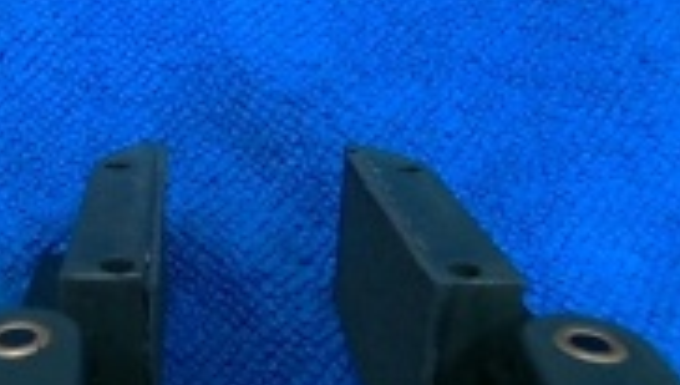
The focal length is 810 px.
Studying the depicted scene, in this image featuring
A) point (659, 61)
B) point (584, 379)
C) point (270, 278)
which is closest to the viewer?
point (584, 379)

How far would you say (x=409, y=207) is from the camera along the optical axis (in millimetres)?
87

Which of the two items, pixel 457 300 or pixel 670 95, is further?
pixel 670 95

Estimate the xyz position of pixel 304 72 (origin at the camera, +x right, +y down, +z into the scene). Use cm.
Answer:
(-0.6, -1.9, 12.7)

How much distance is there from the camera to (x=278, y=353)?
0.328 feet

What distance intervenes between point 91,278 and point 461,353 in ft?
0.110

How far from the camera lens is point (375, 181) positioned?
0.299 feet

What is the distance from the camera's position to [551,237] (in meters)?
0.120

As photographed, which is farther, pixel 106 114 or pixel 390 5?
pixel 390 5

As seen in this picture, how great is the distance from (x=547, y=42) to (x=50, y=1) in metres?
0.083

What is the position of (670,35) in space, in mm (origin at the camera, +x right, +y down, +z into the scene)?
(55, -27, 152)

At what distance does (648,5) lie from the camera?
15.5cm

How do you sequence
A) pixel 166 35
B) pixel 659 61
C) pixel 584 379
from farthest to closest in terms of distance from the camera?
1. pixel 659 61
2. pixel 166 35
3. pixel 584 379

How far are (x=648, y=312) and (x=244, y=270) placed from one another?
5.4 cm

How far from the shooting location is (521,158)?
0.128 meters

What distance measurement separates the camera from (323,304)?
105 mm

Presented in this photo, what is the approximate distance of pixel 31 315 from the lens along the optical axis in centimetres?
6.6

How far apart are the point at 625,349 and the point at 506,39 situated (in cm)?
8.1

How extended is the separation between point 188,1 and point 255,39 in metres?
0.013

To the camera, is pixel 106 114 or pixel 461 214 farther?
pixel 106 114

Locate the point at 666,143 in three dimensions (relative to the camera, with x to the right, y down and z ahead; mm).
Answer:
(48, -8, 135)

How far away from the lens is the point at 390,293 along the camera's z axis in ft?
0.274

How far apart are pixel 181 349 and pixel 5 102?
45 millimetres
